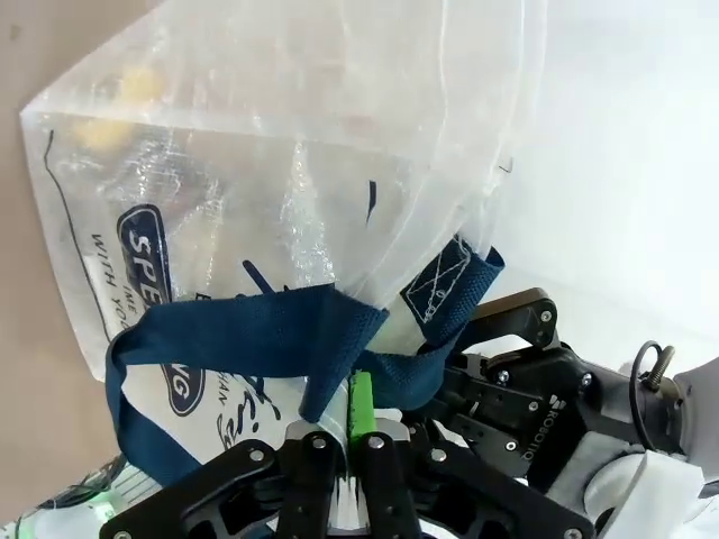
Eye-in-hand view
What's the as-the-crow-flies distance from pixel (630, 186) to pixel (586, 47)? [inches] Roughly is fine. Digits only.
12
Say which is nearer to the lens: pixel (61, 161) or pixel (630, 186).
pixel (61, 161)
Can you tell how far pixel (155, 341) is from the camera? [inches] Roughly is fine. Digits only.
6
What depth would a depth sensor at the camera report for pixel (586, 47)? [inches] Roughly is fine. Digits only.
24
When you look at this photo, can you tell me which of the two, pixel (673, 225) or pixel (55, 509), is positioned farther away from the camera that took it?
pixel (673, 225)
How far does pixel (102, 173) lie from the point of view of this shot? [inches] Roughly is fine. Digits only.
9
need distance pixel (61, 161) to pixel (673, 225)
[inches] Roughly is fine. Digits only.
38
